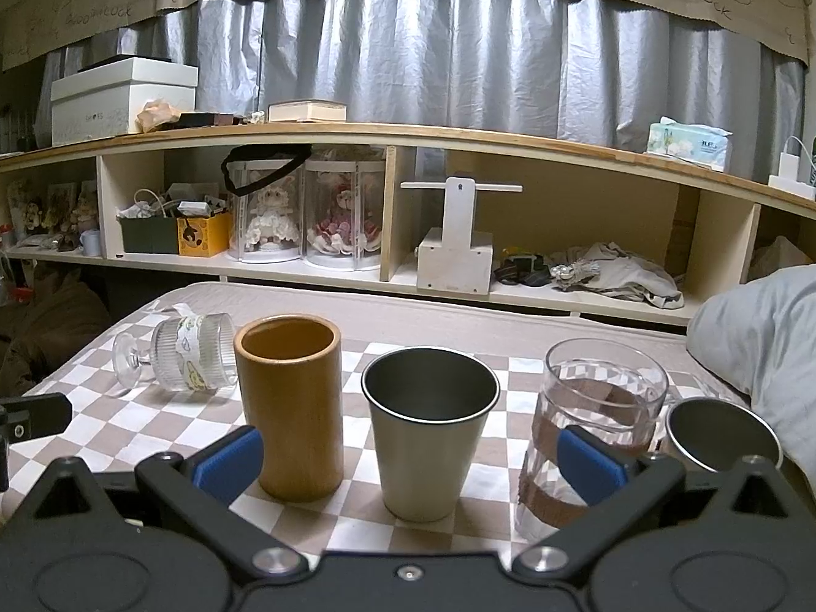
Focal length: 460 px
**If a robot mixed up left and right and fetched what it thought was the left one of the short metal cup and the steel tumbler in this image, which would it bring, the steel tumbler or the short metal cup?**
The short metal cup.

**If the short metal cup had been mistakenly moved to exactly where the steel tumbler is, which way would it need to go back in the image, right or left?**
Right.

